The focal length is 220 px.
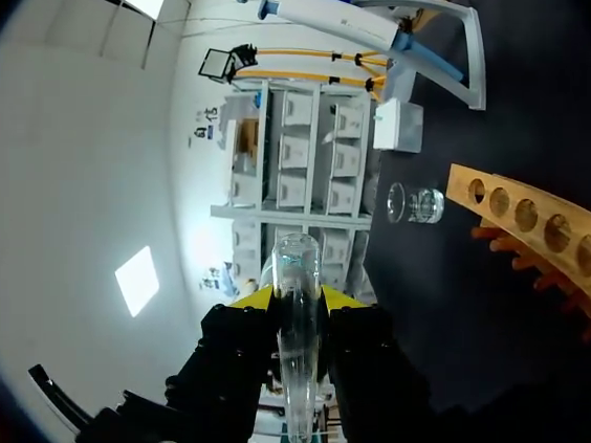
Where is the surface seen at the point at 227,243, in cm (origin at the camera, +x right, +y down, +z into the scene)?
(-82.5, 27.4, 261.6)

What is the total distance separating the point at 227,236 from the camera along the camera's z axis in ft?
8.469

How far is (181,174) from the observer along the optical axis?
235.9 centimetres

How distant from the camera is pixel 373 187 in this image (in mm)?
1980

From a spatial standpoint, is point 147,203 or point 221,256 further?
point 221,256

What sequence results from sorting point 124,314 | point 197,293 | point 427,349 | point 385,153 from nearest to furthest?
point 427,349 → point 385,153 → point 124,314 → point 197,293

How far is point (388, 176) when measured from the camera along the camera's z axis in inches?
22.07

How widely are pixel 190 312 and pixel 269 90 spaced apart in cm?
340.7

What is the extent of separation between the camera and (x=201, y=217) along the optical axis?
252.6cm

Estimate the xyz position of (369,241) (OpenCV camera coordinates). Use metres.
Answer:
(0.244, 0.068, 0.703)

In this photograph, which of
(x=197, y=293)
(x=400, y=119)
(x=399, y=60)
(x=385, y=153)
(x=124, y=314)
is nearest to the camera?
(x=399, y=60)

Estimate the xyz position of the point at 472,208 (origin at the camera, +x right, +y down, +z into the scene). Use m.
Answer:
(0.150, -0.008, 0.144)

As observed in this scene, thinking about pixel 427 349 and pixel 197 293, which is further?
pixel 197 293

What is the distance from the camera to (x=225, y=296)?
2933mm

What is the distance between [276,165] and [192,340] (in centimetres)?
328.6

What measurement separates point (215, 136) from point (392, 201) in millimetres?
2287

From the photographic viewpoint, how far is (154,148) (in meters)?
1.994

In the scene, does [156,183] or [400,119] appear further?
[156,183]

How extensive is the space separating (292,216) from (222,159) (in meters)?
1.062

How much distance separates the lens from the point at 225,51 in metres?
1.311

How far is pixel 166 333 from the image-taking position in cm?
242.2

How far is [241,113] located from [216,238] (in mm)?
1493

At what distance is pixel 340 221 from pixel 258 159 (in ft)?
2.833
